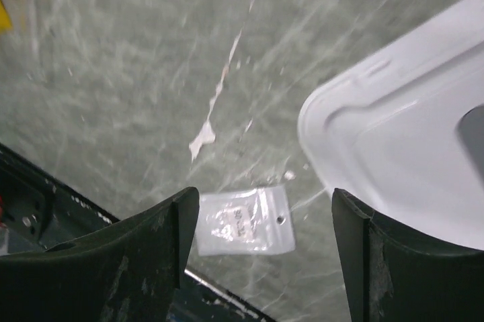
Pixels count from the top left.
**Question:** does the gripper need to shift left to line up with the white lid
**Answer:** No

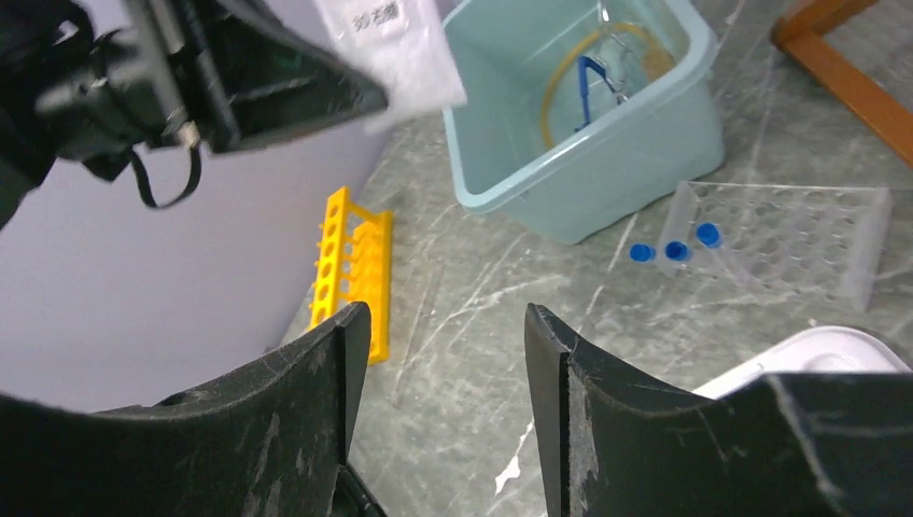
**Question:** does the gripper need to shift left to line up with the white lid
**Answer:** No

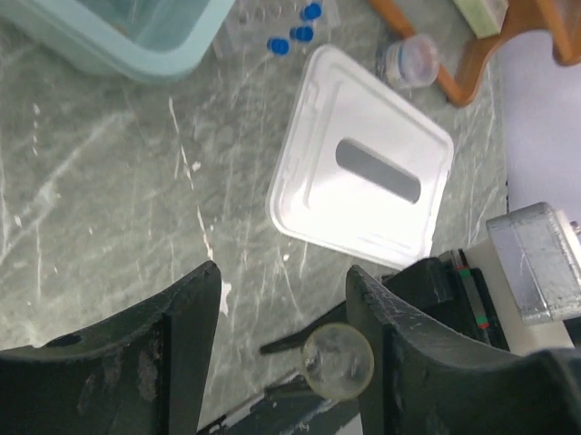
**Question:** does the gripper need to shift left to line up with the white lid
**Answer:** No

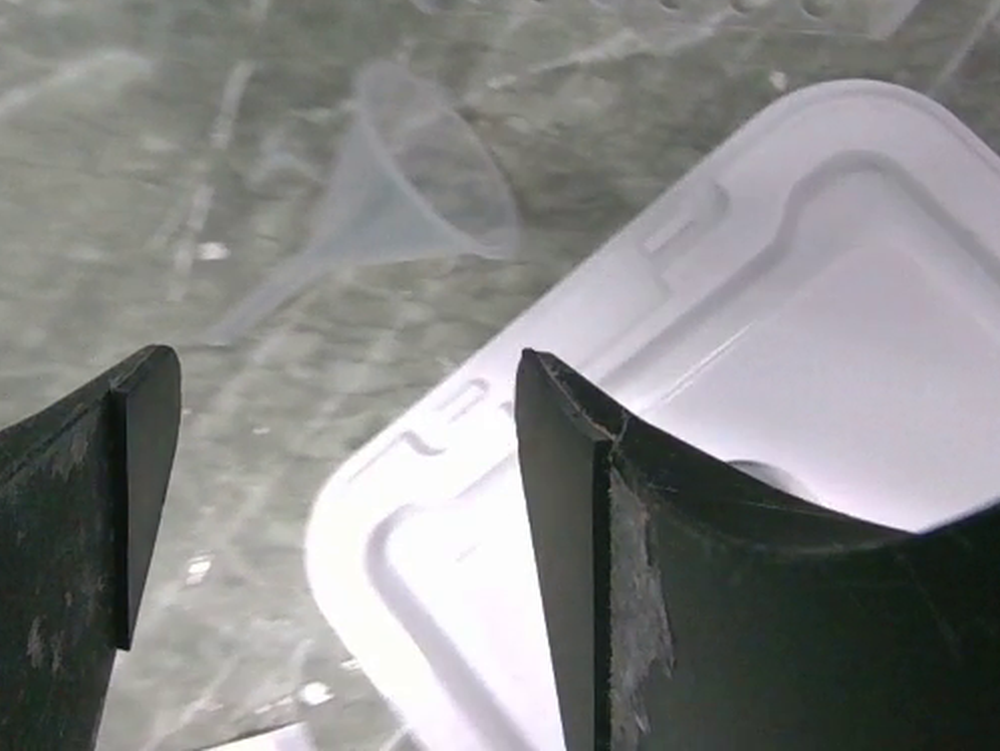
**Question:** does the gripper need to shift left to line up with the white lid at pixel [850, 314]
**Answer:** No

